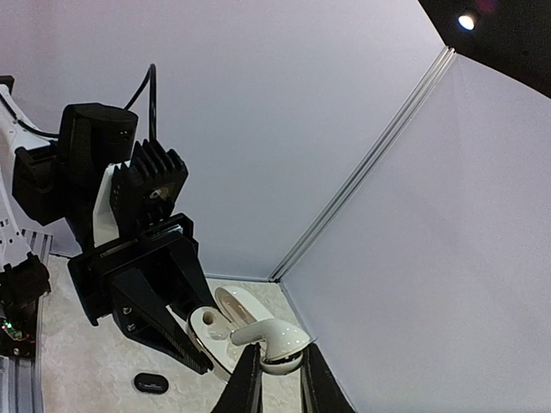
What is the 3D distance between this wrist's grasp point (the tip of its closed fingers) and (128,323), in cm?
13.1

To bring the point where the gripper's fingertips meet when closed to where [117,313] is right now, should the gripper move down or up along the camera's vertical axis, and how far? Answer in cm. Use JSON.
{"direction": "down", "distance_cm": 2.0}

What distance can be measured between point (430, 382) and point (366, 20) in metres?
0.869

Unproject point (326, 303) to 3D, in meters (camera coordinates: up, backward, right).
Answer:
(-0.297, -0.848, 0.151)

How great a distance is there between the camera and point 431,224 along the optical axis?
669mm

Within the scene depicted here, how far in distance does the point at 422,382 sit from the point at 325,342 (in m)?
0.323

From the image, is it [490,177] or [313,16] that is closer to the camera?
[313,16]

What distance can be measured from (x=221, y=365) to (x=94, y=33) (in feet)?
1.700

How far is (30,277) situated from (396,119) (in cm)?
93.9

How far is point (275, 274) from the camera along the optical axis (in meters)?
1.017

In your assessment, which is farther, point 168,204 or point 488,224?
point 488,224

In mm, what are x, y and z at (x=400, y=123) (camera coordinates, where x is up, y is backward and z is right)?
(239, -786, 363)

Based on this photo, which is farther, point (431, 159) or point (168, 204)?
point (431, 159)

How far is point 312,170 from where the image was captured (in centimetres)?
79.4

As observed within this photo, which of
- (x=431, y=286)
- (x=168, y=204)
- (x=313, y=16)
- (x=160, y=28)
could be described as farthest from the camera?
(x=431, y=286)

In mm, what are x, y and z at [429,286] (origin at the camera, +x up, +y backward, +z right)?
(-198, -634, 372)

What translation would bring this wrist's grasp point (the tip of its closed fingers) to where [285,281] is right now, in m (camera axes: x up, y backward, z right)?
(-0.212, -0.902, 0.029)

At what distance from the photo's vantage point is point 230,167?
671 millimetres

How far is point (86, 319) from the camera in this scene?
0.473m

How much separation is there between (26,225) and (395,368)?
38.20 inches

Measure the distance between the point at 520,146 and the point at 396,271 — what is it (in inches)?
17.74

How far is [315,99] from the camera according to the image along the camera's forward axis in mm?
652

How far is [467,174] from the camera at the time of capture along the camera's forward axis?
2.034ft

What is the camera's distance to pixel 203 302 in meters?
0.176

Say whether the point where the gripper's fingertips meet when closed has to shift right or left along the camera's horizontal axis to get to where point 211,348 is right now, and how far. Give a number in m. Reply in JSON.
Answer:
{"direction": "left", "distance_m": 0.037}

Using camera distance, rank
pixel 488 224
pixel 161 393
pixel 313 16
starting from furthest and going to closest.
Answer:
pixel 488 224 → pixel 313 16 → pixel 161 393

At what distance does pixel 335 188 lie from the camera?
0.879 m
